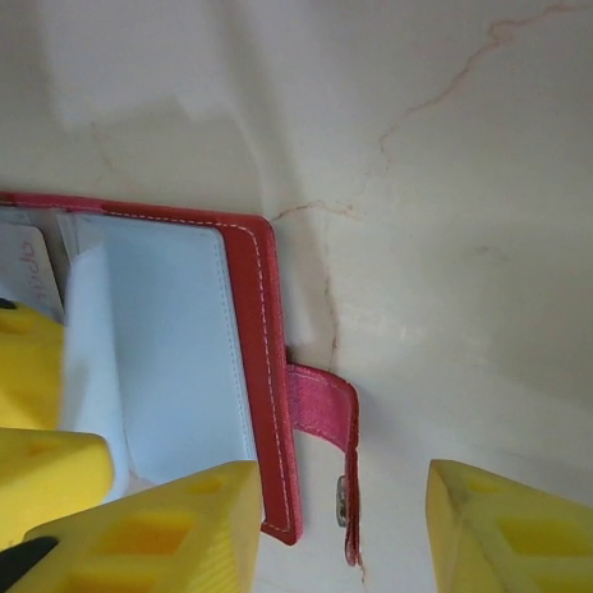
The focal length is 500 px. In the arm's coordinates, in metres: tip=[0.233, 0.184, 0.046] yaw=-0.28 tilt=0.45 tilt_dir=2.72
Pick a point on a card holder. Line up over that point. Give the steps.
Card holder: at (298, 396)
Going straight down, the gripper lands at: (404, 396)
Gap right in the image ≈ -0.029 m
Gap up in the image ≈ -0.007 m
Image right, in the arm's axes = (cos(yaw), sin(yaw)) = (cos(-0.28), sin(-0.28)) = (0.961, -0.276)
Image up, in the arm's axes = (-sin(yaw), cos(yaw)) = (0.276, 0.961)
Move = gap right × image right + gap up × image up = -0.029 × (0.961, -0.276) + (-0.007) × (0.276, 0.961) = (-0.030, 0.001) m
Goal = tip + move = (0.233, 0.184) + (-0.030, 0.001) = (0.203, 0.185) m
Length of the move = √((-0.030)² + 0.001²) = 0.030 m
Lined up already (within 0.02 m)? 0.030 ≥ 0.02, so no
